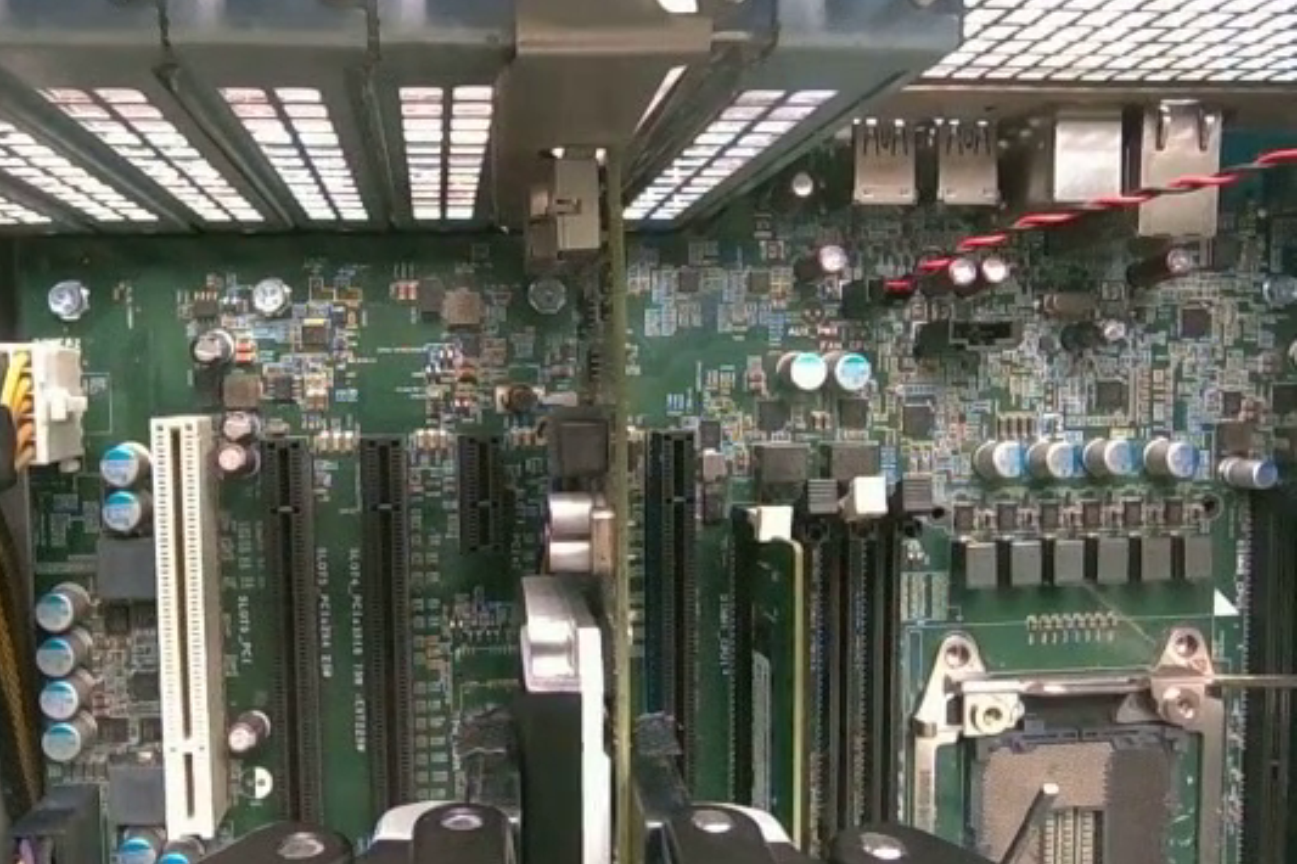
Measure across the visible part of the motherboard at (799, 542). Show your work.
True span ≈ 27.4 cm
Endpoints: (29, 502), (1247, 566)
Apparent span = √((1247 − 29)² + (566 − 502)²) = 1220 px
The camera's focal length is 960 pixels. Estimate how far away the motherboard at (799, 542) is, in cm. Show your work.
Distance from the camera = focal length × true span ÷ apparent span = 960 × 27.4 ÷ 1220 = 21.6 cm
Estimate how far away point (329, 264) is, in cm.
20.2
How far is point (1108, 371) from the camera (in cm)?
21.6
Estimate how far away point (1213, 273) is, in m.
0.217
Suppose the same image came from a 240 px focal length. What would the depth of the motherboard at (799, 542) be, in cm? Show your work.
Distance from the camera = focal length × true span ÷ apparent span = 240 × 27.4 ÷ 1220 = 5.4 cm
